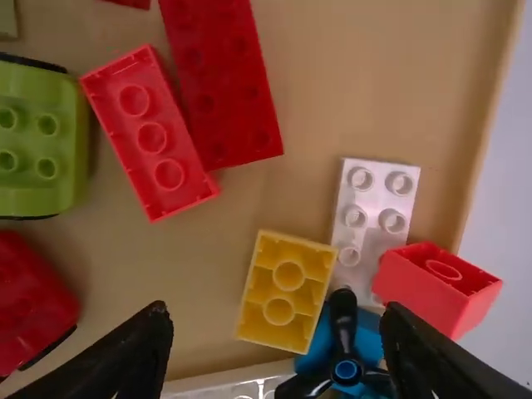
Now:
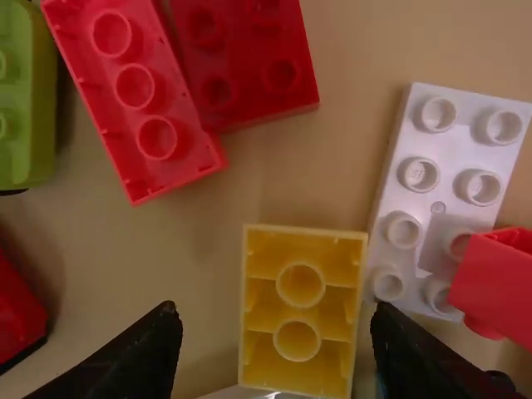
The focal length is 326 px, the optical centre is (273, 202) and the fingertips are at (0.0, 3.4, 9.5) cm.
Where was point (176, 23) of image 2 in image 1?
[188, 104]
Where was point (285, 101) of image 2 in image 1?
[262, 157]
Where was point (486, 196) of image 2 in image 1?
[397, 228]
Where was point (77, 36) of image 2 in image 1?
[108, 101]
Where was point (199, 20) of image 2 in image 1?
[204, 101]
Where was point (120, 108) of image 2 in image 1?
[140, 153]
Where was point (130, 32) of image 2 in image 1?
[148, 100]
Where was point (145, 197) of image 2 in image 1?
[160, 217]
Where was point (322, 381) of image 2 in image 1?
[291, 340]
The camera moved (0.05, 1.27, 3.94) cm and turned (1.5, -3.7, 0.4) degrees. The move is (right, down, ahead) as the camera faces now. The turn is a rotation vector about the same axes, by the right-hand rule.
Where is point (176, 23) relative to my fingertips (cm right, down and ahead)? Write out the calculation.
Match in image 1: (188, 104)
Lens distortion: small
Without the rotation = (188, 104) rotated by (-1.5, 3.7, -0.4) degrees = (210, 115)
Disparity in y = 115 - 23 = 92 px
Pixels from centre = 115 - 202 = -87 px
Depth = (focal length * move down - pixels from centre * move ahead) / disparity = (326 * 1.27 - (-87) * 3.94) / 92 = (414.02 - (-342.78)) / 92 = 756.8 / 92 = 8.2 cm
Right of the camera = (x - centre x) * depth / focal length = (176 - 273) * 8.2 / 326 = -2.4 cm
Down from the camera = (y - centre y) * depth / focal length = (23 - 202) * 8.2 / 326 = -4.5 cm
From the fingertips = (right, down, depth) - fingertips = (-2.4, -4.5, 8.2) - (0.0, 3.4, 9.5) = (-2.4, -7.9, -1.3) cm
If I closed now, would that point be between the fingertips? no
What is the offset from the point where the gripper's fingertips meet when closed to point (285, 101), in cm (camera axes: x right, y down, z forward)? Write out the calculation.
Match in image 1: (262, 157)
Lens distortion: small
Without the rotation = (262, 157) rotated by (-1.5, 3.7, -0.4) degrees = (283, 166)
Disparity in y = 166 - 101 = 65 px
Pixels from centre = 166 - 202 = -36 px
Depth = (focal length * move down - pixels from centre * move ahead) / disparity = (326 * 1.27 - (-36) * 3.94) / 65 = (414.02 - (-141.84)) / 65 = 555.86 / 65 = 8.6 cm
Right of the camera = (x - centre x) * depth / focal length = (285 - 273) * 8.6 / 326 = 0.3 cm
Down from the camera = (y - centre y) * depth / focal length = (101 - 202) * 8.6 / 326 = -2.7 cm
From the fingertips = (right, down, depth) - fingertips = (0.3, -2.7, 8.6) - (0.0, 3.4, 9.5) = (0.3, -6.1, -0.9) cm
If I closed now, would that point be between the fingertips? no
